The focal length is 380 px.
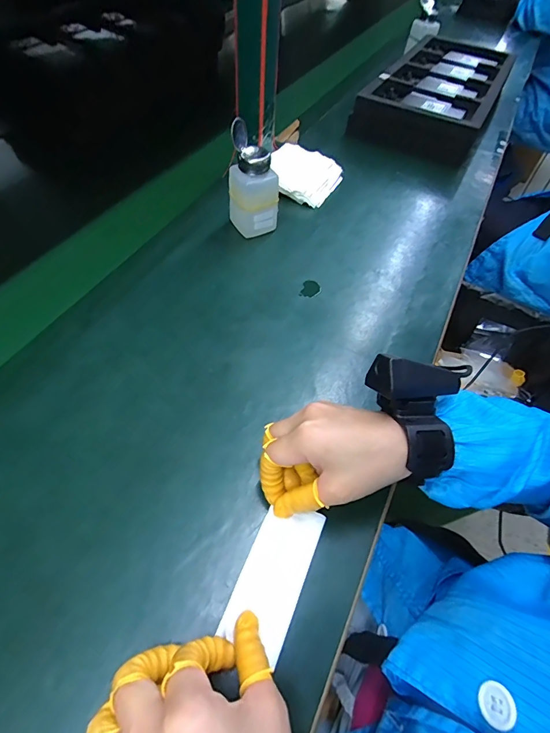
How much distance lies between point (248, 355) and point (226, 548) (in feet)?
0.616

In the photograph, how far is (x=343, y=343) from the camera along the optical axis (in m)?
0.430

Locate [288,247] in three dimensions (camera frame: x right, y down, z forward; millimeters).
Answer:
(18, -161, 519)

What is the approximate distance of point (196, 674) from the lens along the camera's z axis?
0.211 meters

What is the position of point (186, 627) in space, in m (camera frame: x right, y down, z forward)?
(-0.063, 0.186, 0.272)

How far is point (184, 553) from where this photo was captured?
29.8 centimetres

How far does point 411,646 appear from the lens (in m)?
0.261

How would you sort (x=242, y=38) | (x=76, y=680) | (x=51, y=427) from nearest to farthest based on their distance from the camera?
(x=76, y=680) < (x=51, y=427) < (x=242, y=38)

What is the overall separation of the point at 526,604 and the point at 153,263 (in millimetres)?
496

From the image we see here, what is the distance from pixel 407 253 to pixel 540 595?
40.9 cm

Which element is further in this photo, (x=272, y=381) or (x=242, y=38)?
(x=242, y=38)

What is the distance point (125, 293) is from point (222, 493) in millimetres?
268

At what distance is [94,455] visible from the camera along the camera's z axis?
1.103 feet

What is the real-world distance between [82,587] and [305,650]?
0.167 meters

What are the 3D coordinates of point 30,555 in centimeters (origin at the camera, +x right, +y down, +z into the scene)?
(-18.4, 14.3, 28.9)

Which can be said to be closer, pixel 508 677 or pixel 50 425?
pixel 508 677

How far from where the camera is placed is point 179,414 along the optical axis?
363 mm

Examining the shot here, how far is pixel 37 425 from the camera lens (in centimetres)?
34.6

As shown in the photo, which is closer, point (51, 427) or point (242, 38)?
point (51, 427)

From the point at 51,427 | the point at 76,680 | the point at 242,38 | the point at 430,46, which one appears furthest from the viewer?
the point at 430,46

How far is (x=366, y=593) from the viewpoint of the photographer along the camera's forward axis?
441 millimetres

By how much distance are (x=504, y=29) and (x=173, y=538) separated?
62.44 inches

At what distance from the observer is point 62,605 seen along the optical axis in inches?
10.74
